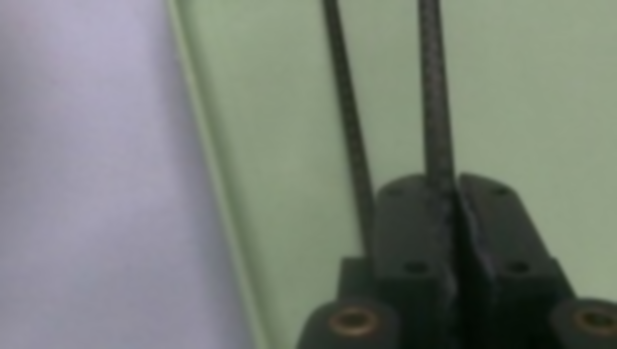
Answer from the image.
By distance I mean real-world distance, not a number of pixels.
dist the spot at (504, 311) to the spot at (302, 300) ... 89 mm
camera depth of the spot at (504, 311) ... 71 mm
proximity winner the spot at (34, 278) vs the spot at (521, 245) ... The spot at (521, 245)
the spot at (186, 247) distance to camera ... 161 mm
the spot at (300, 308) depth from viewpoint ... 153 mm
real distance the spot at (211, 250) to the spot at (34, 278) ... 42 mm
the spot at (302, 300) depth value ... 155 mm
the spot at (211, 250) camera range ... 162 mm
